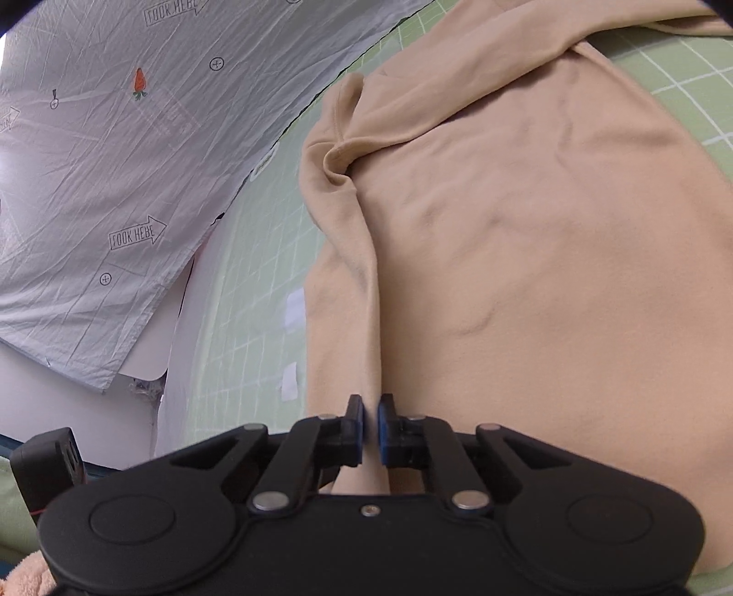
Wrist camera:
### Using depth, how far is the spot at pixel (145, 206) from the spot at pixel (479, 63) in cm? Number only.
71.4

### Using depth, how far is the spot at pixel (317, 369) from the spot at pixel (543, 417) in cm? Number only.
14.0

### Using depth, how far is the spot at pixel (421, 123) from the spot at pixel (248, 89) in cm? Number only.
47.6

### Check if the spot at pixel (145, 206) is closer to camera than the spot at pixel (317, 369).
no

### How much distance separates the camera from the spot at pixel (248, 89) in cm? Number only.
50.3

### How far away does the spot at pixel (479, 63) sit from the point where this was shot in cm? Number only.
18.2

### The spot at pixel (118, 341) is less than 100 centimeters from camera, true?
yes

